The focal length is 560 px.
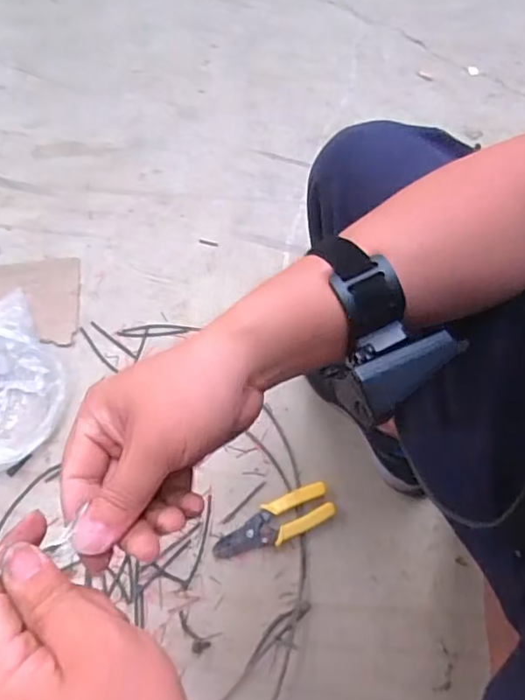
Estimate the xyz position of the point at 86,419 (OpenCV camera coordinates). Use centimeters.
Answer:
(-9.0, 3.4, 29.4)

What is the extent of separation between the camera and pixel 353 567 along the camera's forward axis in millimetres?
756

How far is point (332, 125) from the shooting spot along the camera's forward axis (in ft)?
3.674

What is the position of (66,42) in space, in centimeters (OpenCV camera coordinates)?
(-45.1, -71.0, 122.5)

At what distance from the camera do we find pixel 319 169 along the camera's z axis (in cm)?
41.9

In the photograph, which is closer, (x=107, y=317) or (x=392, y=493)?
(x=392, y=493)

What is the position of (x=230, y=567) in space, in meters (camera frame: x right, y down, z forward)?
(-0.040, 0.272, 0.749)

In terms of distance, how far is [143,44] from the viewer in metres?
1.225

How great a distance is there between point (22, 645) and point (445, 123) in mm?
1211

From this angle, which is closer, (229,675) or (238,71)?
(229,675)

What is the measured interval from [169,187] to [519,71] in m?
0.873

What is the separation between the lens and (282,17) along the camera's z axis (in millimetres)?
1275

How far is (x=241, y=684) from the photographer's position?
0.697 metres

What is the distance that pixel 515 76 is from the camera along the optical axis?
121.4 cm

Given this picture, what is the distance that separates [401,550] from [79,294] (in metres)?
0.611

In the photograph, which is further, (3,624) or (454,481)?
(454,481)

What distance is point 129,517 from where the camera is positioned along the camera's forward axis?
11.06 inches

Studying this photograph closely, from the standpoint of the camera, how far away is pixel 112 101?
1.111 metres

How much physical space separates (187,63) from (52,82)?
29.2 centimetres

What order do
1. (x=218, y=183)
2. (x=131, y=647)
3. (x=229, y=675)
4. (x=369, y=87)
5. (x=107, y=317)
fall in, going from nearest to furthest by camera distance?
(x=131, y=647)
(x=229, y=675)
(x=107, y=317)
(x=218, y=183)
(x=369, y=87)

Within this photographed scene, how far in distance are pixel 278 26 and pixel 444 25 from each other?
1.367 ft

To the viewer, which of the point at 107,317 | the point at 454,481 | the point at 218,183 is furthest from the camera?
the point at 218,183

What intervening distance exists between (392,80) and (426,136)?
92.7cm
